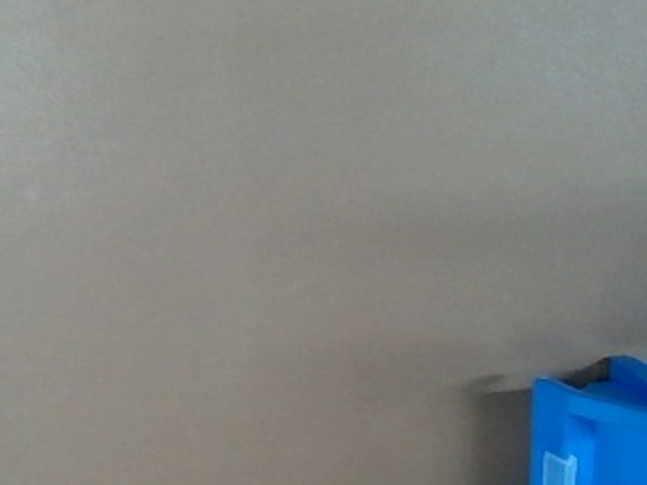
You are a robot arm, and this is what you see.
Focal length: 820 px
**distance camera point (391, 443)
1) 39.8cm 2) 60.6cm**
2

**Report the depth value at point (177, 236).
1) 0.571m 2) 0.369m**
1

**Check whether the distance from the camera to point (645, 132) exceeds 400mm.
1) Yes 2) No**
1

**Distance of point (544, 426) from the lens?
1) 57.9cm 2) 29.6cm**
1

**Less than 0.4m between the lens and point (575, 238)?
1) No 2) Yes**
1

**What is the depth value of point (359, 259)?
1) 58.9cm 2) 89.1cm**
1

